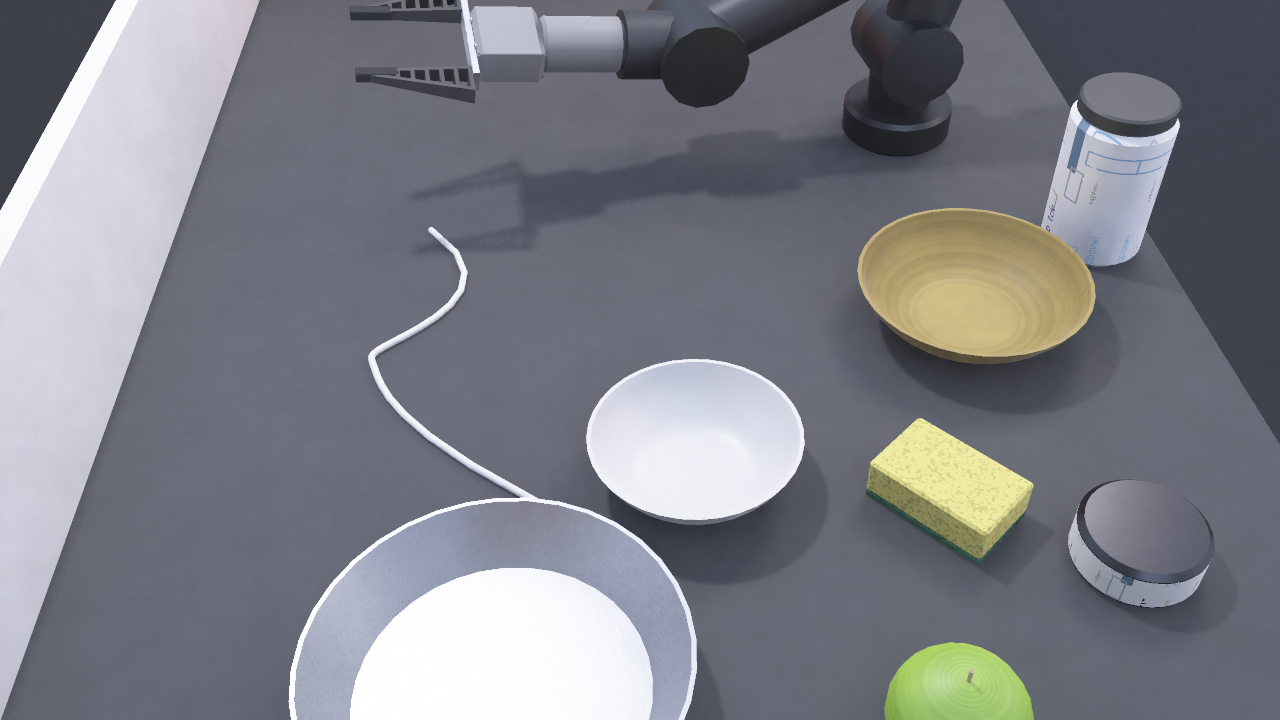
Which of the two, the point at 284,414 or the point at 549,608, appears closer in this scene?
the point at 549,608

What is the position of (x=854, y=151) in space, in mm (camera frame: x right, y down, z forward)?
(209, -203, 1142)

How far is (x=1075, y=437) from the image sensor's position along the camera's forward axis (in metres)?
0.865

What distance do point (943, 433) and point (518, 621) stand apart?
0.321 meters

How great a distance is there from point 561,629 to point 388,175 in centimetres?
55.5

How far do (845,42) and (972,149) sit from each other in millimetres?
235

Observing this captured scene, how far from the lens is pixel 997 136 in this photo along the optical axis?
3.783 ft

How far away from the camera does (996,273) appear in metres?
0.989

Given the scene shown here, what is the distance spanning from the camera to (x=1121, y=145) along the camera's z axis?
36.08 inches

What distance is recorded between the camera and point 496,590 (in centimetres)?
77.8

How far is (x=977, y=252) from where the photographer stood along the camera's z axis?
3.272 feet

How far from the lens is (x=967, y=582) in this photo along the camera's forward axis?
0.776 m

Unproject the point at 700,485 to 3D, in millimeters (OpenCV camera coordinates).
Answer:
(43, 90, 838)

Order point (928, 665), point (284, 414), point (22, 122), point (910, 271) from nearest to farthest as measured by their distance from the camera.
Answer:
1. point (928, 665)
2. point (284, 414)
3. point (910, 271)
4. point (22, 122)

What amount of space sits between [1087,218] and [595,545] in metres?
0.506

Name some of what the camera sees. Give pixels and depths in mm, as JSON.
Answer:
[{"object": "jar", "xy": [1112, 165], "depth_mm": 930}, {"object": "can", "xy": [1140, 543], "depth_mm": 751}]

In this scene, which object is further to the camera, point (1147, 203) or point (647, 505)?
point (1147, 203)

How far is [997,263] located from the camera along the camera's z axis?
3.250 ft
